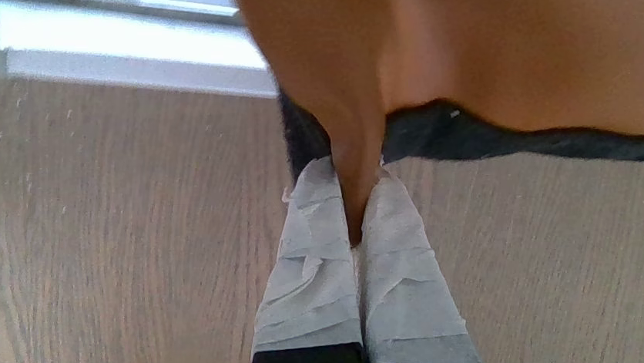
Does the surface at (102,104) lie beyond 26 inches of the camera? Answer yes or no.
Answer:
no
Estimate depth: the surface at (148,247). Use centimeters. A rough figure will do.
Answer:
31 centimeters from the camera.
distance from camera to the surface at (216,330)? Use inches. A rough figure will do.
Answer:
13 inches.
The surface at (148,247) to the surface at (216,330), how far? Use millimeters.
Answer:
74 millimeters or so.
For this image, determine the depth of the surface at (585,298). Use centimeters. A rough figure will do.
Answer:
39 centimeters, roughly.
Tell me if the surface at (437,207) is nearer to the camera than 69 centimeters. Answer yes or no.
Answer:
yes
